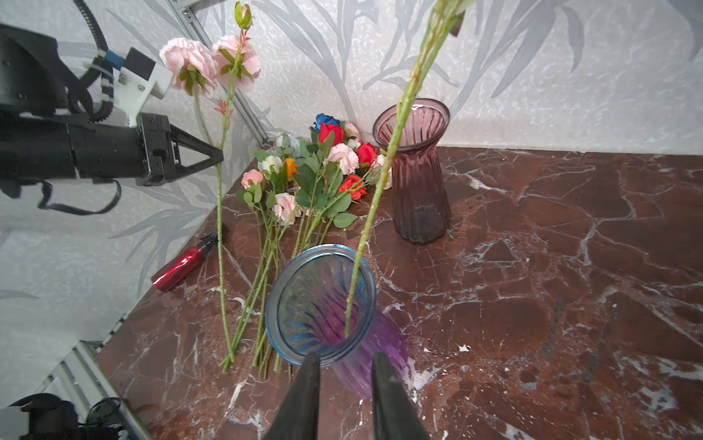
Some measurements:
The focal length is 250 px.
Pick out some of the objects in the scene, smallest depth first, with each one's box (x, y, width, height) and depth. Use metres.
1. dark purple glass vase: [373, 99, 78, 145]; 0.394 m
2. red artificial rose: [319, 123, 25, 23]; 0.540 m
3. red artificial rose: [338, 174, 29, 27]; 0.550 m
4. red artificial rose: [357, 143, 21, 25]; 0.564 m
5. red spray bottle: [151, 232, 66, 60]; 0.595 m
6. white artificial rose: [258, 155, 25, 19]; 0.638 m

